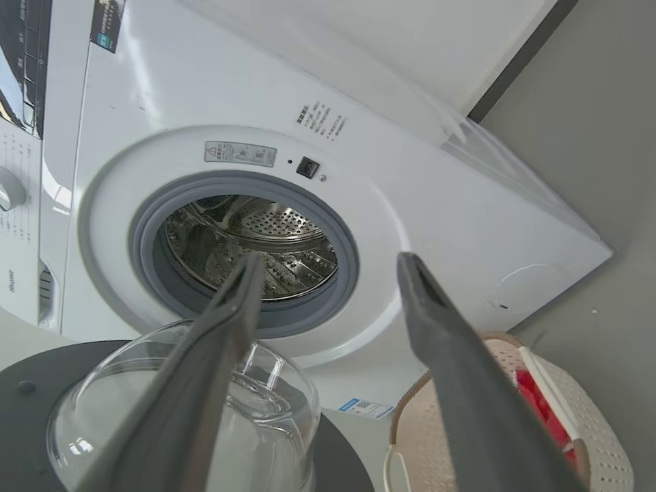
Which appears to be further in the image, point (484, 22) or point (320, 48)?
point (484, 22)

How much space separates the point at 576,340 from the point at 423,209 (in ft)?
1.135

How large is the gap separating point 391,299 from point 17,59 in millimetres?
552

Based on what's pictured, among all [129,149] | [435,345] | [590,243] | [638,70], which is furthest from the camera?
[638,70]

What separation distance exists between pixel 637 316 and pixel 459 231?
28.3 cm

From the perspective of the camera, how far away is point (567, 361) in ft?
1.727

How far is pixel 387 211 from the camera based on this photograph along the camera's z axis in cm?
44.6

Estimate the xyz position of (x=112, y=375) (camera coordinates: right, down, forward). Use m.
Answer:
(-0.231, 0.139, 0.355)

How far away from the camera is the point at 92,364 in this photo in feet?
1.307

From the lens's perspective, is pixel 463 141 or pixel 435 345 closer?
pixel 435 345

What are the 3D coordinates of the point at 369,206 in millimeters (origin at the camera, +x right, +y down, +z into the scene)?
(53, -52, 442)

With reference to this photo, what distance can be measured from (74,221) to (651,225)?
2.684 ft

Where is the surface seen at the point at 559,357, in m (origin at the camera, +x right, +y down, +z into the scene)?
(0.371, 0.179, 0.538)

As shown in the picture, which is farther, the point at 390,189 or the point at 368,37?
the point at 368,37

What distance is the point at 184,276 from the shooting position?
23.62 inches

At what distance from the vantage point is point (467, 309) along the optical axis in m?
0.559

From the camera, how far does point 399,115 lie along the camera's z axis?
38.5 cm

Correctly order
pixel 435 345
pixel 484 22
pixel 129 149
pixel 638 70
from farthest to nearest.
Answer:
pixel 484 22, pixel 638 70, pixel 129 149, pixel 435 345

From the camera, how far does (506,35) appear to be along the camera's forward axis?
0.812m

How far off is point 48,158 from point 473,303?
0.619 meters

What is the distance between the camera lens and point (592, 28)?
0.701m

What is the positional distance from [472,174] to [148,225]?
0.424m

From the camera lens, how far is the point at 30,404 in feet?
1.061
